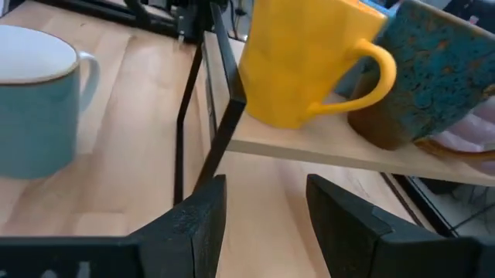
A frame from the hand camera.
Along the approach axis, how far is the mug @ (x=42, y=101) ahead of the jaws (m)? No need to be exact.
0.11 metres
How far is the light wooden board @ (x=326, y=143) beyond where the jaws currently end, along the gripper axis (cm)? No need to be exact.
10 centimetres
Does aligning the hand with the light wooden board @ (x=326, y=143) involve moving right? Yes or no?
Yes
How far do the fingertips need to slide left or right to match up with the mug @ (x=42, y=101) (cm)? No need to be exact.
18 centimetres to the left
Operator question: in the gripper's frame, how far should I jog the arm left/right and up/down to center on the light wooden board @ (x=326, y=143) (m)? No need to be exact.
0.06 metres to the right, then 0.02 metres down
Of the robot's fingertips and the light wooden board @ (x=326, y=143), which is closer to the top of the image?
The light wooden board @ (x=326, y=143)
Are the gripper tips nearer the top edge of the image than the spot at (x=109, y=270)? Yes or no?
Yes
